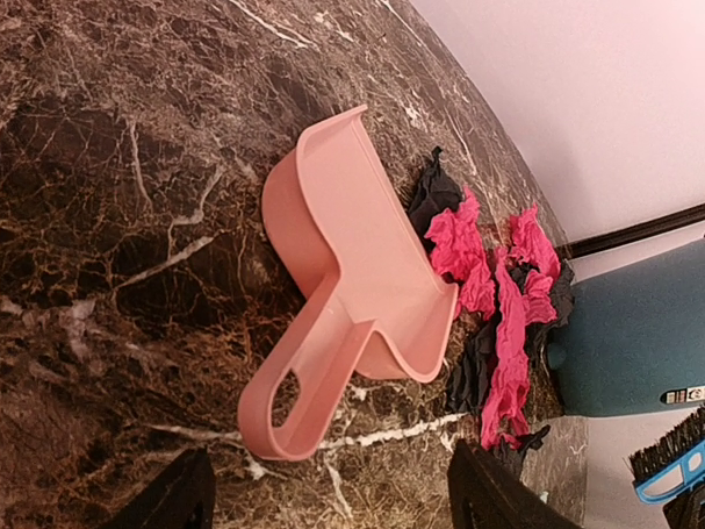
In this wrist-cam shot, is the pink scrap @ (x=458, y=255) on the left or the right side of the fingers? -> With respect to the fingers, the pink scrap @ (x=458, y=255) is located on the right.
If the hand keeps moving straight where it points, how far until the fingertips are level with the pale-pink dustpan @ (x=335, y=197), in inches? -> The gripper's remaining advance to be level with the pale-pink dustpan @ (x=335, y=197) is 5.8 inches.
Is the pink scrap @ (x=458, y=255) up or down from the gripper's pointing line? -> For pointing at the pink scrap @ (x=458, y=255), the required vertical shift in the gripper's frame is down.
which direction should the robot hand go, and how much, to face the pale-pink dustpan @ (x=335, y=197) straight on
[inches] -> Getting the TCP in line with the pale-pink dustpan @ (x=335, y=197) takes 0.1 inches right and 1.2 inches up.
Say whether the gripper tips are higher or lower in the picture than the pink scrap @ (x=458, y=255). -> The gripper tips are lower in the picture.
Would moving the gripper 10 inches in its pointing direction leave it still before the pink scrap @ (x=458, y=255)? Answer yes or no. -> No
